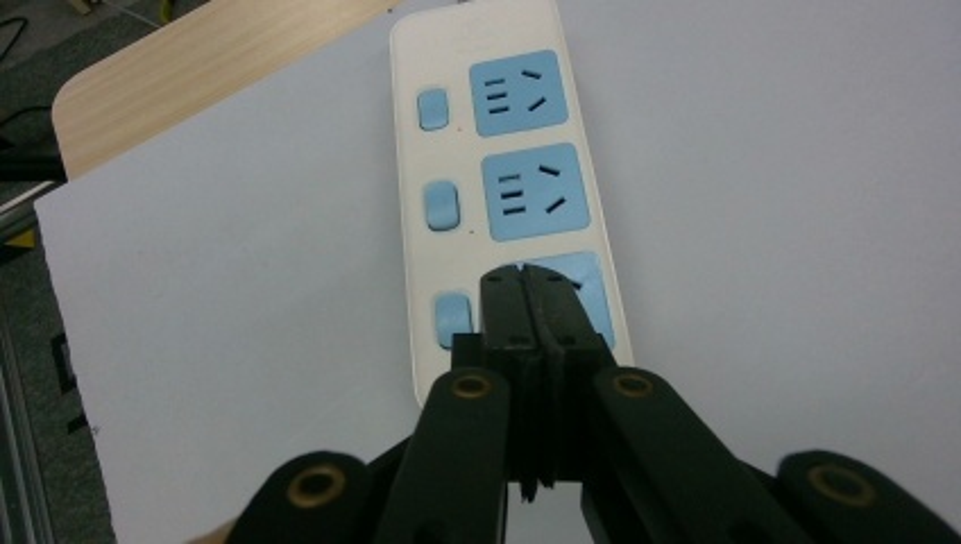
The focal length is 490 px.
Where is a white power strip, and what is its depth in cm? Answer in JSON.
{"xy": [499, 184], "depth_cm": 17.5}
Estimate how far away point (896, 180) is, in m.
0.190
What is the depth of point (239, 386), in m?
0.198
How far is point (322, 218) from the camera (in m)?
0.216
